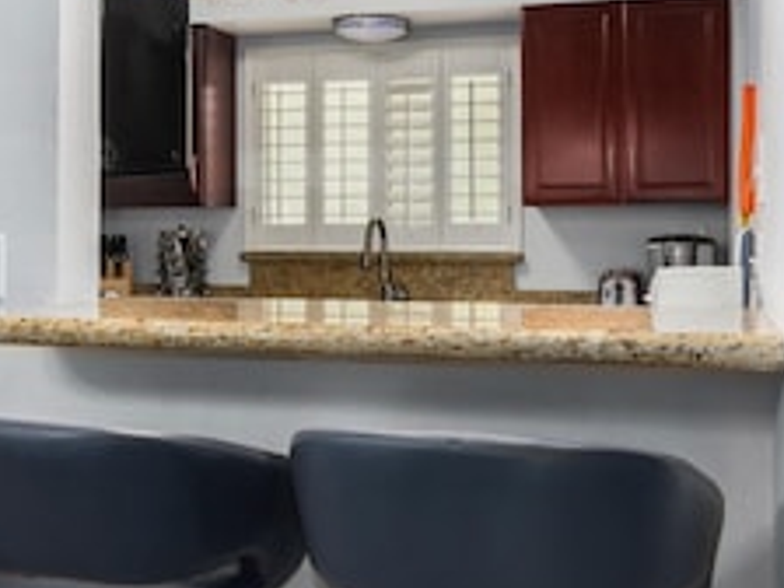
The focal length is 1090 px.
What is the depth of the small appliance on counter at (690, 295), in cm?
174.8
